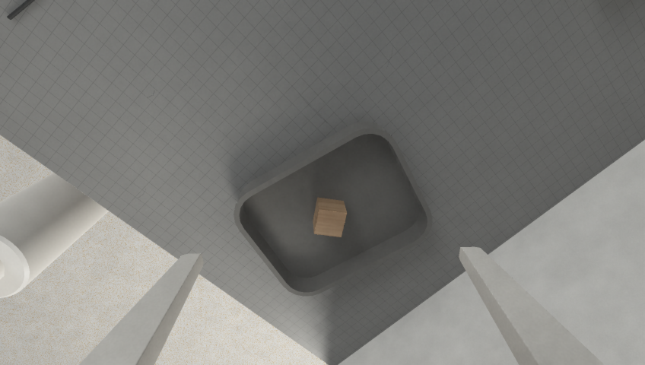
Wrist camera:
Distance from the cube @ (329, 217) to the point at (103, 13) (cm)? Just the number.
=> 27.1
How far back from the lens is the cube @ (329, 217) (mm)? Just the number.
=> 344
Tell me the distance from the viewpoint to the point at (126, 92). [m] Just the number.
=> 0.316
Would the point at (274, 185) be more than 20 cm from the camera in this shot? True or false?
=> true
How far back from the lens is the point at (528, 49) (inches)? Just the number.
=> 12.8
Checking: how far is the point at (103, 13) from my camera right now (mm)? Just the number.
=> 290
